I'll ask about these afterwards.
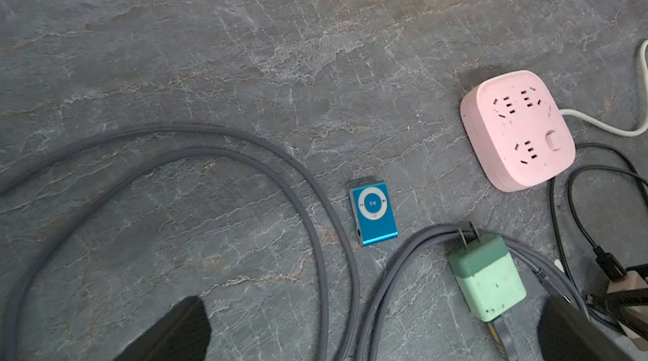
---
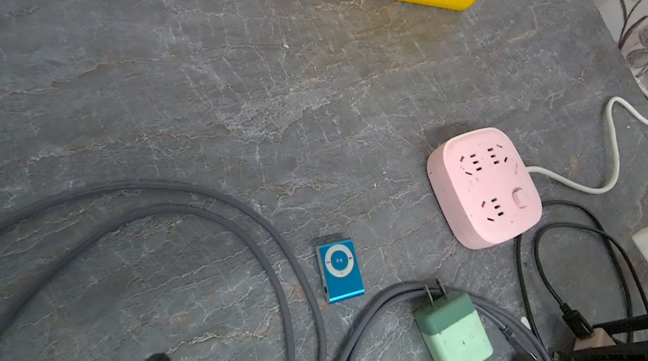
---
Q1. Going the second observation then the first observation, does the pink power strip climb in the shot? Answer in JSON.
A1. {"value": "yes"}

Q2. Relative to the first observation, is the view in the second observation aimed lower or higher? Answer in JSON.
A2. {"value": "higher"}

